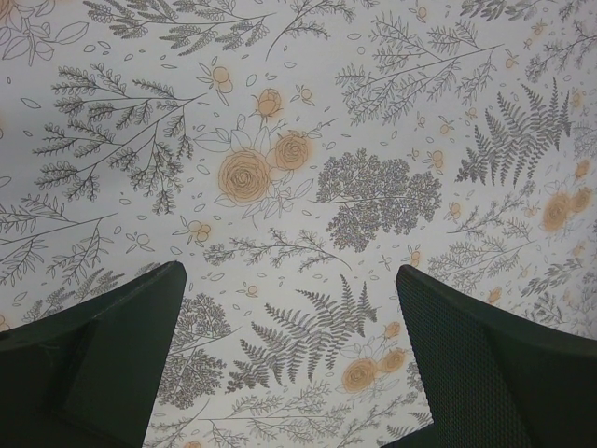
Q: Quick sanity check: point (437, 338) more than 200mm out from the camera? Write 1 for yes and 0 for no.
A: 0
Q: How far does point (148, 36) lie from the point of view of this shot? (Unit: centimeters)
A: 22.5cm
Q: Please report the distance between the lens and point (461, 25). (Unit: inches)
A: 11.9in
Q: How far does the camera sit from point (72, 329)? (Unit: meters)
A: 0.080m
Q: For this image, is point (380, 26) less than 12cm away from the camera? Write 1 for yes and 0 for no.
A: 0
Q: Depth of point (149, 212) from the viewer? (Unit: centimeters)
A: 25.4cm
